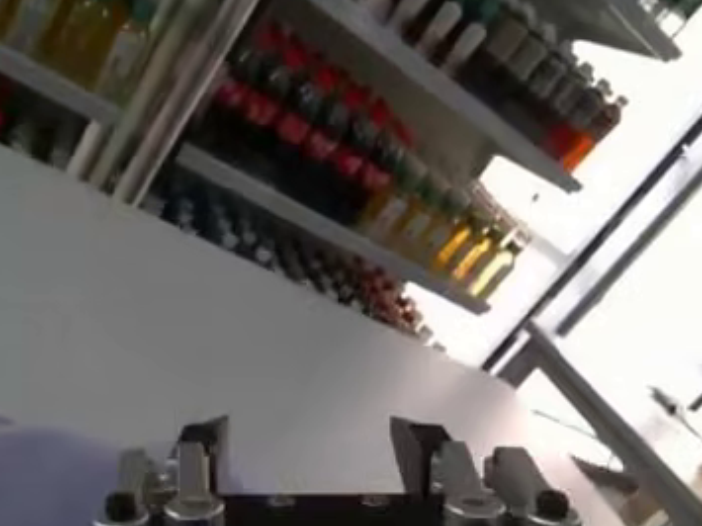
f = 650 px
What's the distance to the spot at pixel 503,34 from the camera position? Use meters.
1.33
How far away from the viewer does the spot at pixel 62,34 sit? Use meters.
0.99
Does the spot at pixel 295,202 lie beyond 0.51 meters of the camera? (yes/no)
yes
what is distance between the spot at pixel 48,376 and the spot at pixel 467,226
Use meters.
1.22
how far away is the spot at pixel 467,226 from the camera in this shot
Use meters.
1.50
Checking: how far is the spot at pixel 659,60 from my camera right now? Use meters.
1.56
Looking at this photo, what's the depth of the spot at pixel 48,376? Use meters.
0.36
